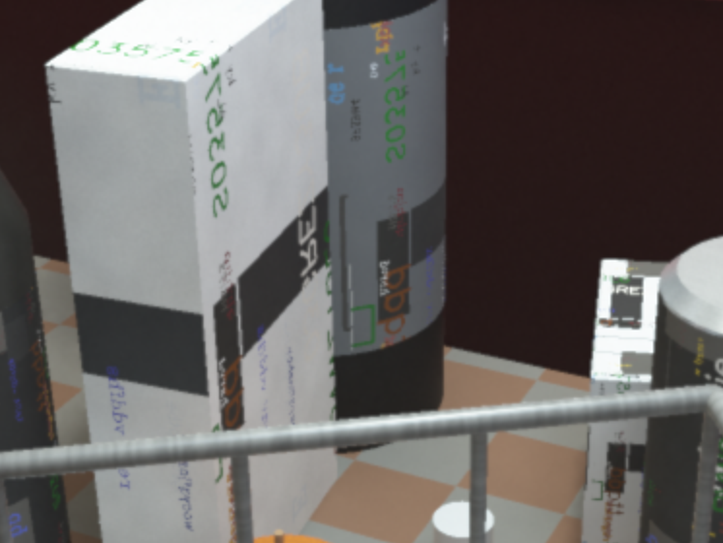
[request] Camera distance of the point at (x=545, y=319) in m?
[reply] 2.439 m
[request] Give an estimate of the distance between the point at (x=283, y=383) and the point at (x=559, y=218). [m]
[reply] 2.295 m
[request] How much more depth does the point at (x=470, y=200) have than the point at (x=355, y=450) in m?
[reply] 2.259 m
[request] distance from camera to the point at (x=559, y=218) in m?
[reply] 2.754 m
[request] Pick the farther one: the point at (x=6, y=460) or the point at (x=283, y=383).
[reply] the point at (x=283, y=383)
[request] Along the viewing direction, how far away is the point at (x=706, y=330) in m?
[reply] 0.375 m
